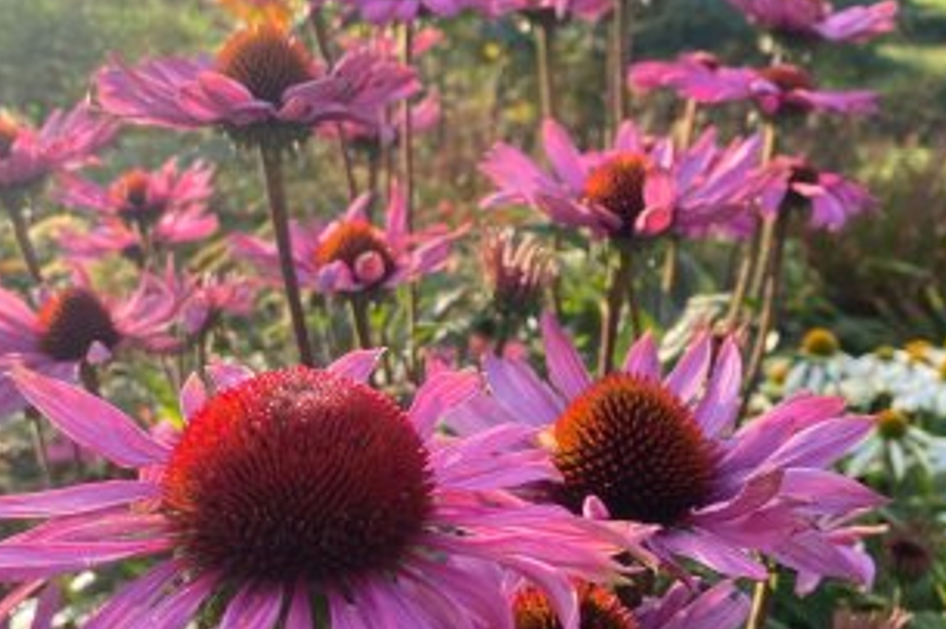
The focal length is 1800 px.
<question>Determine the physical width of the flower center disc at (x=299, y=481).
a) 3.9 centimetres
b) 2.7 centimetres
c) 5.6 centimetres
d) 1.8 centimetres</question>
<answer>a) 3.9 centimetres</answer>
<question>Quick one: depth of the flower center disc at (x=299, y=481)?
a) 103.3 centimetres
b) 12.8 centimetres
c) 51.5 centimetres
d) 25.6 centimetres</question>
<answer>d) 25.6 centimetres</answer>
